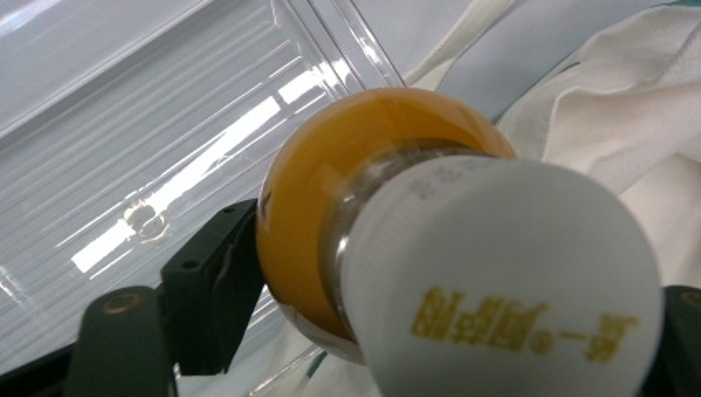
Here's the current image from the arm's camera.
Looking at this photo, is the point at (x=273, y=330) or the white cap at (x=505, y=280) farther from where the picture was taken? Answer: That would be the point at (x=273, y=330).
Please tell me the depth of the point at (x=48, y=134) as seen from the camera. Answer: Depth: 17.7 cm.
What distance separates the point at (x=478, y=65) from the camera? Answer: Close to 20.3 cm.
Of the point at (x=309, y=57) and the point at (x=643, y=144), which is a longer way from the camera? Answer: The point at (x=309, y=57) is further.
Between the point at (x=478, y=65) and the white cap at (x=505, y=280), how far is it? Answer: Best guess: 18.6 cm.
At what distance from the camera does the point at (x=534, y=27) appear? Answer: It's 20.4 cm away.
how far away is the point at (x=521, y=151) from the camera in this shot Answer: It's 14.0 cm away.
